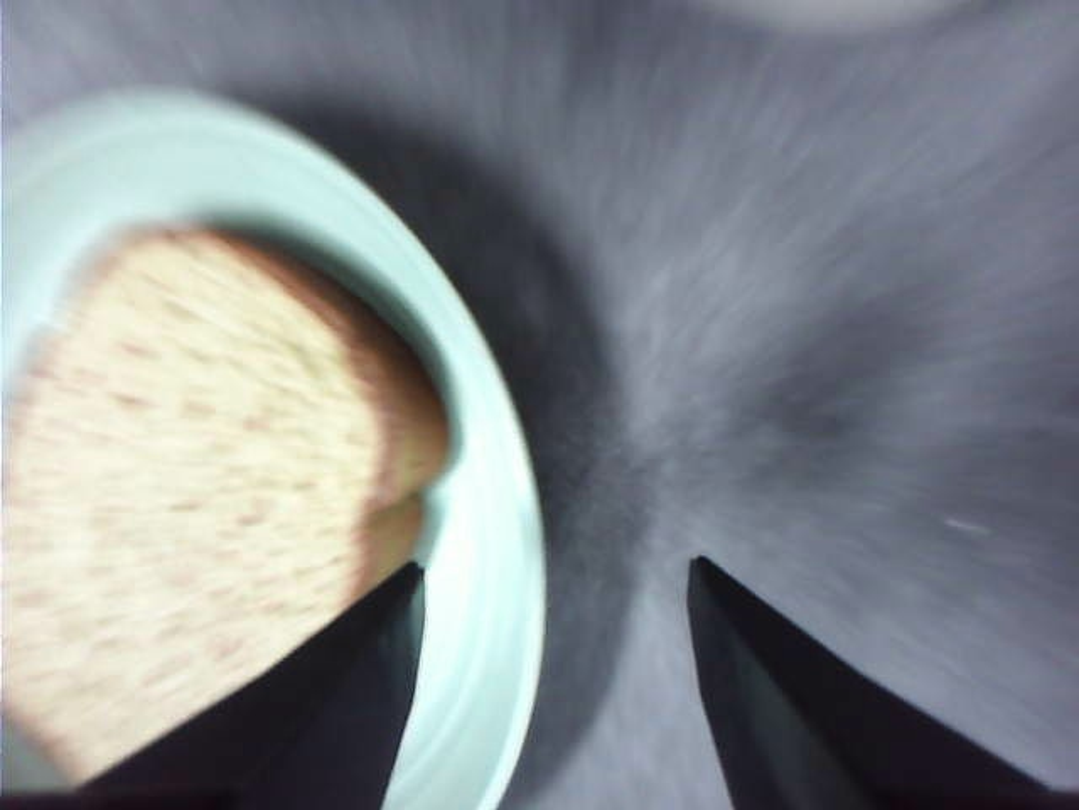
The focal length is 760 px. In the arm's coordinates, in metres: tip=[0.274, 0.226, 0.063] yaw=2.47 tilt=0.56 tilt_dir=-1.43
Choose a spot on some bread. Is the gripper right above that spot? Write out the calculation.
Bread: pixel (226, 437)
Spot straight below the gripper: (637, 544)
Offset right in the image ≈ -0.091 m
Offset up in the image ≈ 0.021 m
Image right, in the arm's axes = (cos(yaw), sin(yaw)) = (cos(2.47), sin(2.47)) = (-0.783, 0.622)
Image up, in the arm's axes = (-sin(yaw), cos(yaw)) = (-0.622, -0.783)
Move = offset right × image right + offset up × image up = -0.091 × (-0.783, 0.622) + 0.021 × (-0.622, -0.783) = (0.058, -0.073) m
Target = tip + move = (0.274, 0.226) + (0.058, -0.073) = (0.332, 0.153) m
Distance to move = √(0.058² + (-0.073)²) = 0.093 m
Lined up (within 0.02 m)? 0.093 ≥ 0.02, so no
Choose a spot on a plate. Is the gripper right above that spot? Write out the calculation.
Plate: pixel (113, 164)
Spot straight below the gripper: (637, 544)
Offset right in the image ≈ -0.128 m
Offset up in the image ≈ 0.087 m
Image right, in the arm's axes = (cos(yaw), sin(yaw)) = (cos(2.47), sin(2.47)) = (-0.783, 0.622)
Image up, in the arm's axes = (-sin(yaw), cos(yaw)) = (-0.622, -0.783)
Move = offset right × image right + offset up × image up = -0.128 × (-0.783, 0.622) + 0.087 × (-0.622, -0.783) = (0.046, -0.148) m
Target = tip + move = (0.274, 0.226) + (0.046, -0.148) = (0.320, 0.078) m
Distance to move = √(0.046² + (-0.148)²) = 0.155 m
Lined up (within 0.02 m)? 0.155 ≥ 0.02, so no
